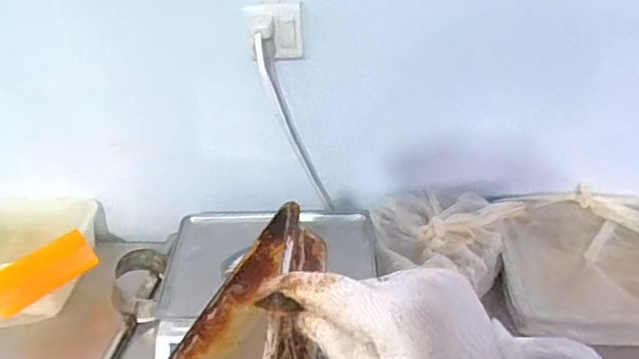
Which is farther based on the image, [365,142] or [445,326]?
[365,142]

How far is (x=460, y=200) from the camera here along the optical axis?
101.2 cm

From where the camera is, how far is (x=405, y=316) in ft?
1.037

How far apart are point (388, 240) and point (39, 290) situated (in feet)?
1.961

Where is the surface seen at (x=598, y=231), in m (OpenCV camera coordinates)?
(0.492, 0.092, 1.033)

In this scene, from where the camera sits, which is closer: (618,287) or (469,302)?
(469,302)

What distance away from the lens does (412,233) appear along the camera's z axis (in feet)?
3.101

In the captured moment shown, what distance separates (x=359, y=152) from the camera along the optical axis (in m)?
1.071

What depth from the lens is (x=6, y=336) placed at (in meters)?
1.077

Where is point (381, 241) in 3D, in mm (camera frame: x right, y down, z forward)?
(102, 102, 955)

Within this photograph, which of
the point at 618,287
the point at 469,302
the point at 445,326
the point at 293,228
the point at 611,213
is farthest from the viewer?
the point at 611,213

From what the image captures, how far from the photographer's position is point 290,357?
357mm

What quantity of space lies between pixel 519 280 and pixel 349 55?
0.463 metres

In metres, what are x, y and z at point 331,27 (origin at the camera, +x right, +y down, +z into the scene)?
(0.021, -0.272, 1.026)

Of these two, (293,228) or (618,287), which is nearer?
(293,228)

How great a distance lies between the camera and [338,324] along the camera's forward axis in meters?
0.334

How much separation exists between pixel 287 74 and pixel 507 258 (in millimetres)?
471

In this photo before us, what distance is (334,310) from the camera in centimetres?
33.0

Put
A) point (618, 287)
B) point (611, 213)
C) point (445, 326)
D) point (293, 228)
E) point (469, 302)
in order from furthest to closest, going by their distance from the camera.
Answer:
point (611, 213) > point (618, 287) > point (293, 228) > point (469, 302) > point (445, 326)

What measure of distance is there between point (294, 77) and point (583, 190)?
1.819 feet

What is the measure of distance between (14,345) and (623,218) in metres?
1.138

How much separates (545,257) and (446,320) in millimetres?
738

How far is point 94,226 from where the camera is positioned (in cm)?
115.0
